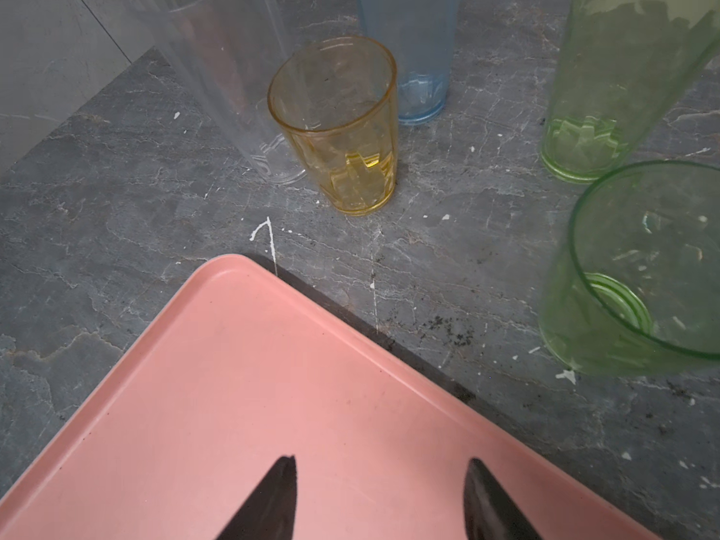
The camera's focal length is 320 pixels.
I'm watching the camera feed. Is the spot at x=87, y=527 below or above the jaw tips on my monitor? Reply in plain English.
In the 2D image, the spot at x=87, y=527 is below the jaw tips.

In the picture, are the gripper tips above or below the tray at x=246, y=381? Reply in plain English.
In the picture, the gripper tips are below the tray at x=246, y=381.

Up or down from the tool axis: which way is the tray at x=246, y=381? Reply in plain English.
In gripper coordinates, the vertical direction toward the tray at x=246, y=381 is down.

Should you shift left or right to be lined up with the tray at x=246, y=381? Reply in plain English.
With respect to the fingers, the tray at x=246, y=381 is located on the left.

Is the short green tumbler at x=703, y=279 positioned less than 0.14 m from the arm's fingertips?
no

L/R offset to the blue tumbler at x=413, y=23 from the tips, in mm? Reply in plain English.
The left/right gap between the gripper fingers and the blue tumbler at x=413, y=23 measures 28 mm to the right.

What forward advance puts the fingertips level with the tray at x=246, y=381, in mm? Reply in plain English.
The fingertips would draw even with the tray at x=246, y=381 after a forward move of 115 mm.

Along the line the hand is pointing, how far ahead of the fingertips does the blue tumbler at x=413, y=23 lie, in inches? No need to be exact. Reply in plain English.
The along-axis distance from the fingertips to the blue tumbler at x=413, y=23 works out to 9 in.

